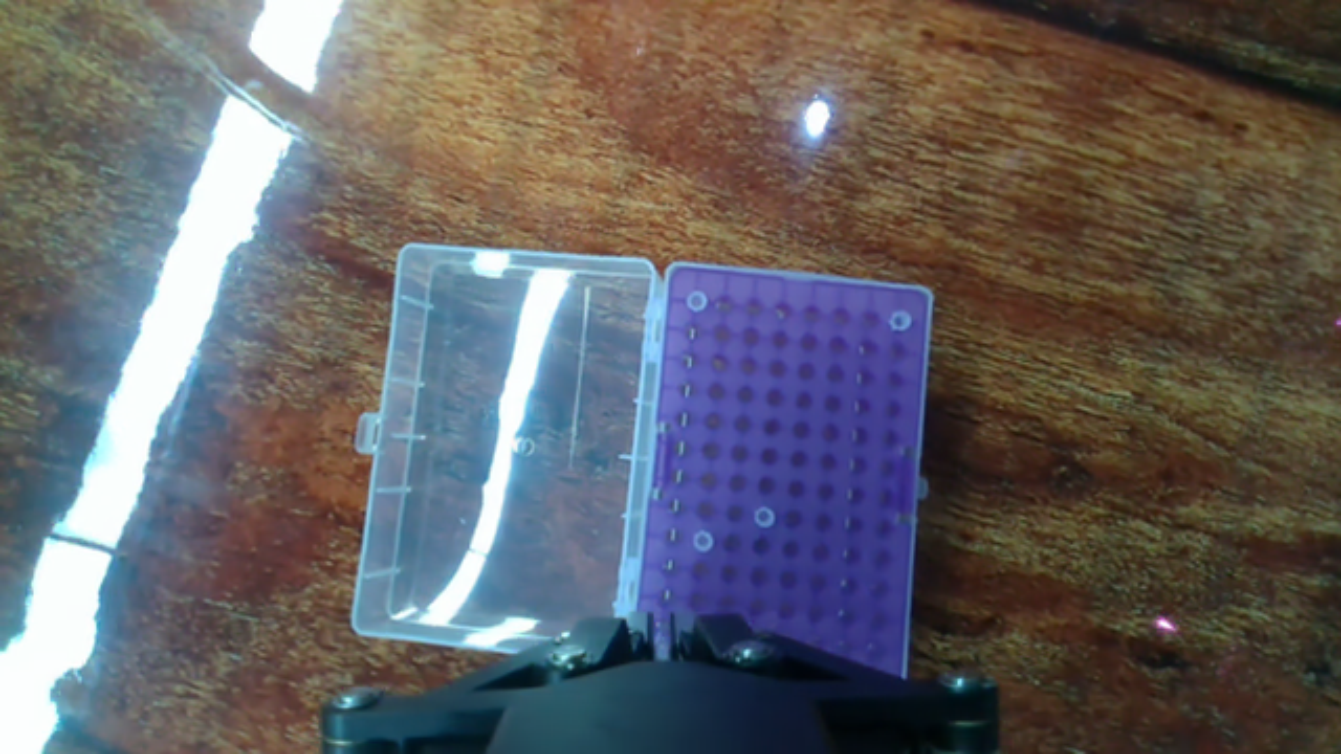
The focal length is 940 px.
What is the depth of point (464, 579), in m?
0.323
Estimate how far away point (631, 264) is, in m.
0.328
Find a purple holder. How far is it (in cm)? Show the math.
Location: (793, 357)
Edges: (656, 455), (916, 480)
Span in pixels = √((916 - 656)² + (480 - 455)²) = 261 px
True span ≈ 7.9 cm
Distance = focal length · true span / span in pixels = 940 · 7.9 / 261 = 28.5 cm
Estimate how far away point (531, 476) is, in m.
0.326
